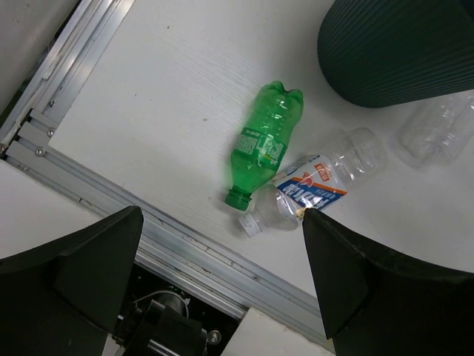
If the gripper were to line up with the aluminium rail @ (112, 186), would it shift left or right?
left
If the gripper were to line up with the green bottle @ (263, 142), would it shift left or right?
right
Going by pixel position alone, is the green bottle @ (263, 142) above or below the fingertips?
above
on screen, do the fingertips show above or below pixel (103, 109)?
below
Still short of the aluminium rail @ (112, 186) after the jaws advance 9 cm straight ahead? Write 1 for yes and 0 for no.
1
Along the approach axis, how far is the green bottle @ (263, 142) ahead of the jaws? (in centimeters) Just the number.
16.6
